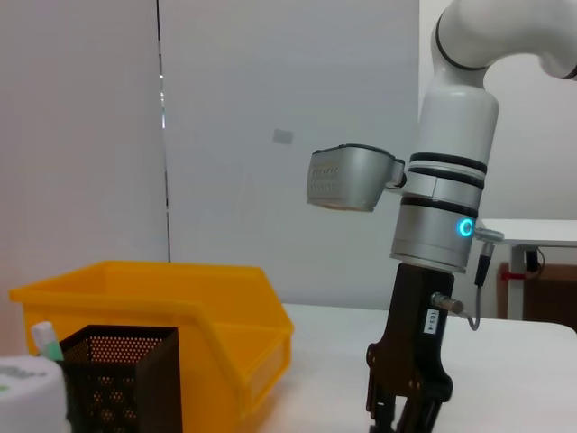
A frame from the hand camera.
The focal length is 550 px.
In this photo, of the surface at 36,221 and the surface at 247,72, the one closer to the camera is the surface at 36,221.
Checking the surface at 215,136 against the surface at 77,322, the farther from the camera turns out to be the surface at 215,136.
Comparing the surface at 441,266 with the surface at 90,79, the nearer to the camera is the surface at 441,266.
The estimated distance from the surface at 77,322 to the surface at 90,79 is 37 cm.
